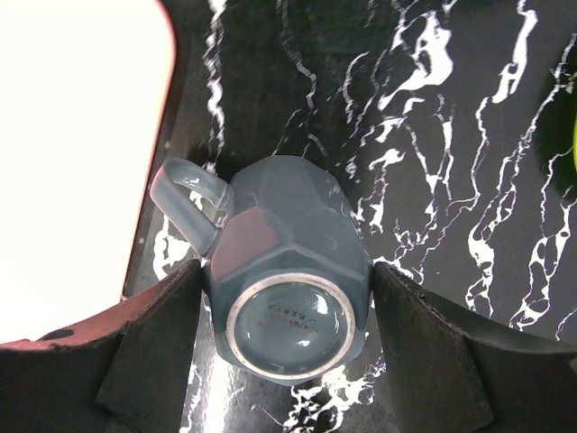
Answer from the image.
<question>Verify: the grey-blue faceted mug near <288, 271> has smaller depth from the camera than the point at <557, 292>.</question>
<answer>Yes</answer>
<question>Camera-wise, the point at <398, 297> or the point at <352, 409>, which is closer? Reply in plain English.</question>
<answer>From the camera's viewpoint, the closer of the point at <398, 297> and the point at <352, 409> is the point at <398, 297>.</answer>
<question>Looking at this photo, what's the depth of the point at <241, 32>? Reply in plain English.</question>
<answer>The camera is separated from the point at <241, 32> by 0.194 m.</answer>
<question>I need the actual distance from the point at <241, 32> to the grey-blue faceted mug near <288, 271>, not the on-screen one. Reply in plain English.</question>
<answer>The vector from the point at <241, 32> to the grey-blue faceted mug near <288, 271> has a length of 0.145 m.</answer>
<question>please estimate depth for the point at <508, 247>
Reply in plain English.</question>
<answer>From the viewpoint of this photo, the point at <508, 247> is 0.258 m away.</answer>
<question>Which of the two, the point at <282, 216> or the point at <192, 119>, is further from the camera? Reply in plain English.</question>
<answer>Depth comparison of the point at <282, 216> and the point at <192, 119>: the farther is the point at <192, 119>.</answer>
